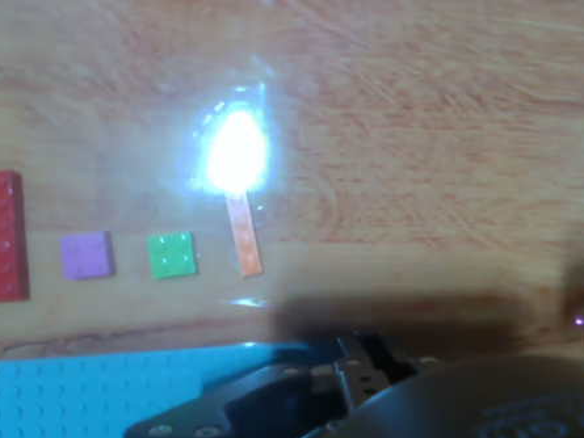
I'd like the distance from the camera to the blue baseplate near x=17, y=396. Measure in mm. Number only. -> 218
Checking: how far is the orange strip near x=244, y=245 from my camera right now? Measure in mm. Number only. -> 227
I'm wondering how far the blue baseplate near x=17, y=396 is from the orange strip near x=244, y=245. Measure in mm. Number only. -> 101
